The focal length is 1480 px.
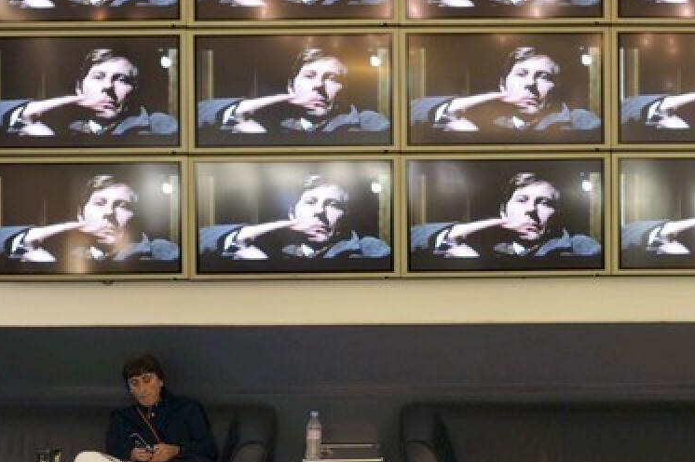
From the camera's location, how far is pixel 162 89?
7.20m

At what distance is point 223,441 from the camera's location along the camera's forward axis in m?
6.96

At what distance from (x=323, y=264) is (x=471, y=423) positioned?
1038 mm

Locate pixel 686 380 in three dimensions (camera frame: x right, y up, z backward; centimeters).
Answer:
(167, -74, -724)

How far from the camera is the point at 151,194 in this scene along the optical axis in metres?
7.18

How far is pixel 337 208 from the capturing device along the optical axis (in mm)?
7150

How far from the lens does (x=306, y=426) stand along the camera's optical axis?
23.7ft

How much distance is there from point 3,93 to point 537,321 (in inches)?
111

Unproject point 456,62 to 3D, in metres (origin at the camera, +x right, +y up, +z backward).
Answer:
(0.53, 0.81, -7.14)

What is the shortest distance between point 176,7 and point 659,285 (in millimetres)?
2716

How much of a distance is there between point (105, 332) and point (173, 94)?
1207 millimetres

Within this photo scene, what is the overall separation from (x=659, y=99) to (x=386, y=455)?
7.16 feet

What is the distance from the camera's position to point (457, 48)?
7140 millimetres

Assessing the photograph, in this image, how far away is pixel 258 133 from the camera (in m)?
7.16

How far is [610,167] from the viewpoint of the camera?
712 centimetres

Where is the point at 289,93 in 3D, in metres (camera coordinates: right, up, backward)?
(-0.28, 0.66, -7.16)

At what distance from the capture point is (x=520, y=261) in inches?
280

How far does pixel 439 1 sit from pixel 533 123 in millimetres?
742
